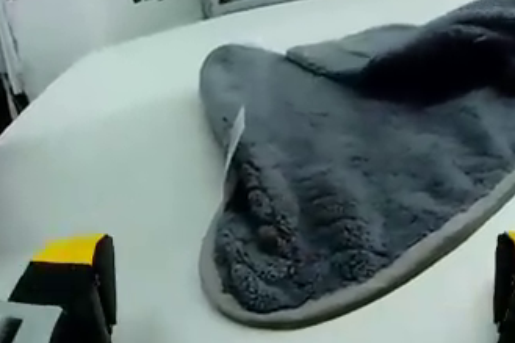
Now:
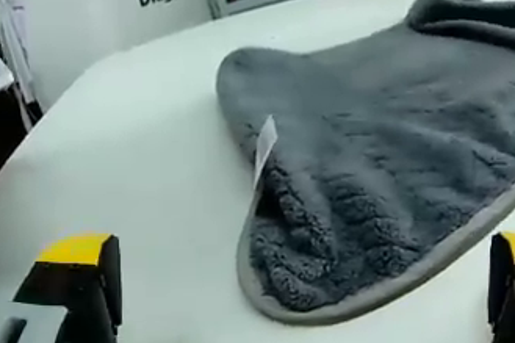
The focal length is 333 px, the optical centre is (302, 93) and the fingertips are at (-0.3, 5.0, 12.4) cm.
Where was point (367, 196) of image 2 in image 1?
[338, 197]
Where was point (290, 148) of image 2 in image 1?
[265, 144]
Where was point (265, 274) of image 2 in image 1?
[226, 271]
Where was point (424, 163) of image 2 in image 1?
[401, 166]
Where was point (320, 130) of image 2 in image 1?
[297, 129]
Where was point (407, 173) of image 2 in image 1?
[382, 175]
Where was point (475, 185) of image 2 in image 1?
[452, 190]
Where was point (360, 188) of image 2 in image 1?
[333, 189]
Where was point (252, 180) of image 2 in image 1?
[223, 173]
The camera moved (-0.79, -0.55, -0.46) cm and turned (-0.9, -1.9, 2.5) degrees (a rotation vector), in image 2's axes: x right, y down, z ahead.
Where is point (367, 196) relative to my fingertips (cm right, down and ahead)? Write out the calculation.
In image 1: (338, 197)
Lens distortion: small
Without the rotation = (338, 197) rotated by (0.9, 1.9, -2.5) degrees = (353, 190)
Disparity in x = 353 − 367 = -14 px
Pixels from centre = 353 − 302 = 51 px
Depth = (focal length × move right − pixels from centre × move ahead) ÷ disparity = (333 × (-0.79) − 51 × (-0.46)) ÷ (-14) = (-263.07 − (-23.46)) ÷ (-14) = -239.61 ÷ (-14) = 17.1 cm
Right of the camera ≈ 3.5 cm
Down from the camera ≈ 5.5 cm
Offset = (right, down, depth) − fingertips = (3.5, 5.5, 17.1) − (-0.3, 5.0, 12.4) = (3.8, 0.5, 4.7) cm
If I closed now, would that point be between the fingertips? no
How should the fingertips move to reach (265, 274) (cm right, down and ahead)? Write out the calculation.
In image 1: (226, 271)
Lens distortion: too large to triangulate
Depth by eye ≈ 13.2 cm
Right of the camera ≈ -1.7 cm
Down from the camera ≈ 8.1 cm
Offset = (right, down, depth) − fingertips = (-1.7, 8.1, 13.2) − (-0.3, 5.0, 12.4) = (-1.4, 3.1, 0.8) cm
If I closed now, would that point be between the fingertips? no
